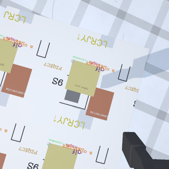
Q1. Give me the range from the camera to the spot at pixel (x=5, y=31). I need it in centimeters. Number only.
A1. 20.1

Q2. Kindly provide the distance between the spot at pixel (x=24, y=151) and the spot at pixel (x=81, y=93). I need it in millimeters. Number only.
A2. 109

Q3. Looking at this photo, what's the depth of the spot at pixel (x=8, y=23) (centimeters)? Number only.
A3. 20.2

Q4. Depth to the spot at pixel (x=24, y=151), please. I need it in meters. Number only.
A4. 0.198

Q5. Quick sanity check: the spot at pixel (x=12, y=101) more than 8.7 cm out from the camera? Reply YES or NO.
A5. YES

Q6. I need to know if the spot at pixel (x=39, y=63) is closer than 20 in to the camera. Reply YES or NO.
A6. YES

